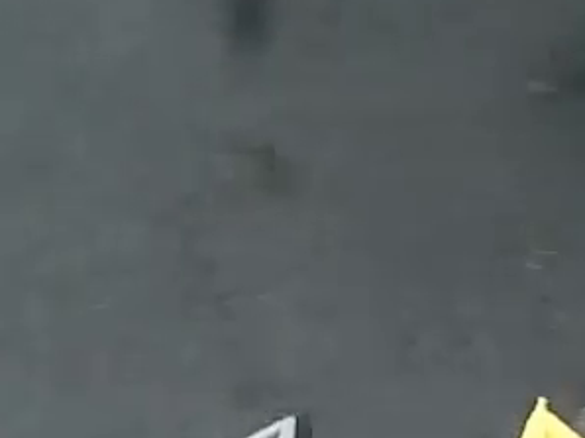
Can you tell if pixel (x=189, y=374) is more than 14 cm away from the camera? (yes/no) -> Yes
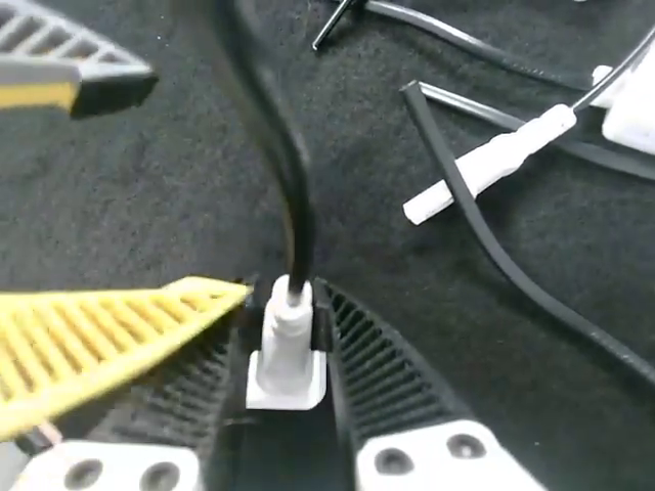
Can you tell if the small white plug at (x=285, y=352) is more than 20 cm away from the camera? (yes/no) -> No
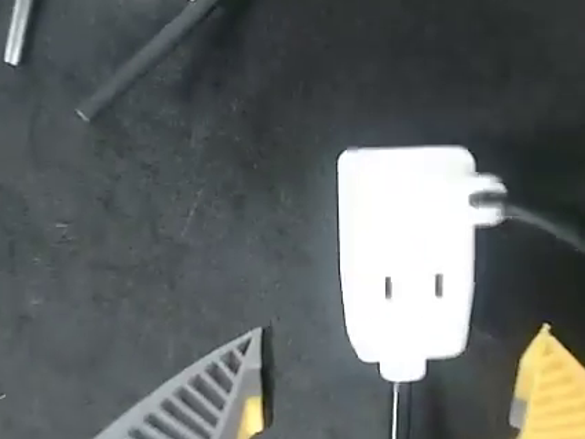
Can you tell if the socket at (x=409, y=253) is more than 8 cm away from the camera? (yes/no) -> Yes
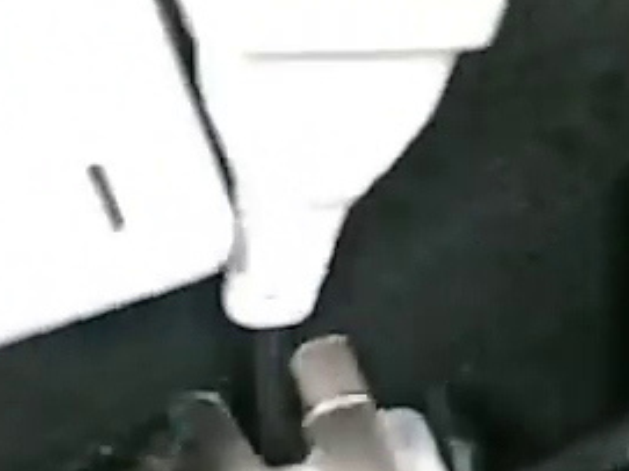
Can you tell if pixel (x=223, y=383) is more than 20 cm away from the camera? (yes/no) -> No
